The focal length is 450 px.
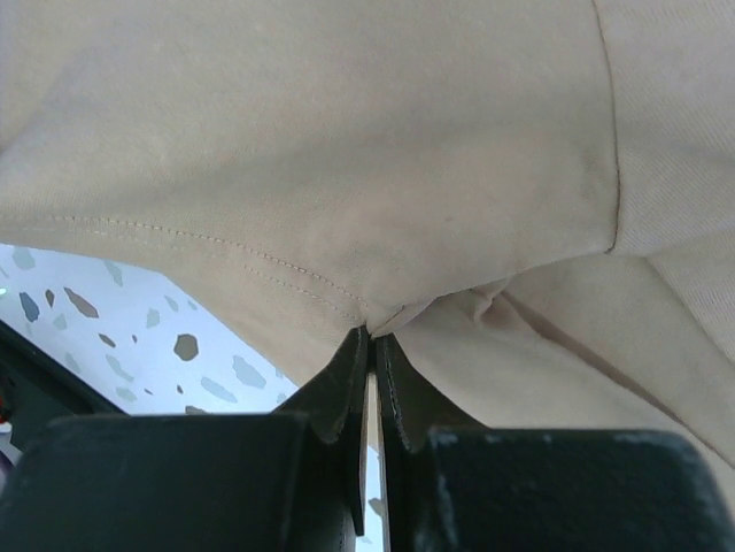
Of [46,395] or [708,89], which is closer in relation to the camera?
[708,89]

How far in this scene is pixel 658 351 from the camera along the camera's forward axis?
132 mm

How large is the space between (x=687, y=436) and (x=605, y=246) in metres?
0.073

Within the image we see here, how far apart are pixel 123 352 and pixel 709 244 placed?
25.2 centimetres

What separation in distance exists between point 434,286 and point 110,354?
0.195 m

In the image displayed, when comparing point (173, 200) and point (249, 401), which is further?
point (249, 401)

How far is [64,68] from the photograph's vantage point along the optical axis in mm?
136

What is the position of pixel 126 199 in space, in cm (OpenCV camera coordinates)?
(-7.6, -2.5, 13.6)

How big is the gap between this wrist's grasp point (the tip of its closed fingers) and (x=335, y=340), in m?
0.018

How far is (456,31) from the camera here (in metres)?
0.100

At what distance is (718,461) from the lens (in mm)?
141

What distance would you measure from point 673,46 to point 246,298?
13.9 cm

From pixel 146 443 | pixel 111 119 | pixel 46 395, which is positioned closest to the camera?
pixel 146 443

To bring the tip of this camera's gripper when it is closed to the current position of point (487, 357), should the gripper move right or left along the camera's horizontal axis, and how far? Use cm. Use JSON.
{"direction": "right", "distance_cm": 3.7}

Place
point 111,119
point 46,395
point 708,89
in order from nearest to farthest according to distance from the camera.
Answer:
point 708,89, point 111,119, point 46,395

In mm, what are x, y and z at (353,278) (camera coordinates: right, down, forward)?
(-7, -1, 143)

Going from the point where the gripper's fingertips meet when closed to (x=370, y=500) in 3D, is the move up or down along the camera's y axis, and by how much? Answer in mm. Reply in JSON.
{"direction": "down", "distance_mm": 92}

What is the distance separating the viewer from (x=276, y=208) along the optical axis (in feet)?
0.431

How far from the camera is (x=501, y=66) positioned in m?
0.099

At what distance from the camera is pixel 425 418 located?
3.02 inches

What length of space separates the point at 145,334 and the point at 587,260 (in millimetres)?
199

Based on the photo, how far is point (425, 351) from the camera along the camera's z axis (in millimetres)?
151

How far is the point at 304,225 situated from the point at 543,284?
0.238 ft

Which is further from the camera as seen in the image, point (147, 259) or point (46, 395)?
point (46, 395)

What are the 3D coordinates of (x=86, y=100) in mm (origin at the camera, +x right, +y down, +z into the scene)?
(-87, -55, 135)

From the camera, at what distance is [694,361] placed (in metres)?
0.130

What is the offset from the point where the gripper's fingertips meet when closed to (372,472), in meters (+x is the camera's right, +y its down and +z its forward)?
(-0.001, 0.072, 0.066)
